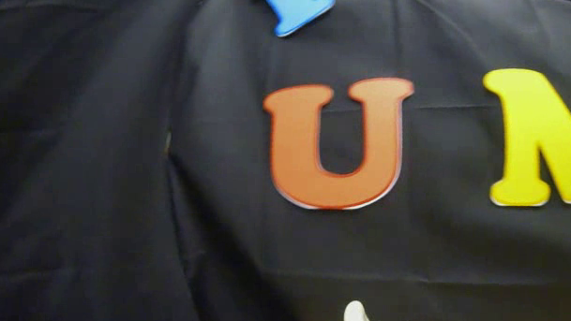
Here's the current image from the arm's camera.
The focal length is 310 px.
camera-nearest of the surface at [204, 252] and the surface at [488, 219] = surface at [488, 219]
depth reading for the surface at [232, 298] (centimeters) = 67
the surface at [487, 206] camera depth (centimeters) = 42
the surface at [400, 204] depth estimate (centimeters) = 51
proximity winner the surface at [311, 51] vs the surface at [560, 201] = surface at [560, 201]
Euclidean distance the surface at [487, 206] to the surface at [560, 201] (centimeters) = 14
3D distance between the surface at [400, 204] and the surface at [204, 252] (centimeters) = 48
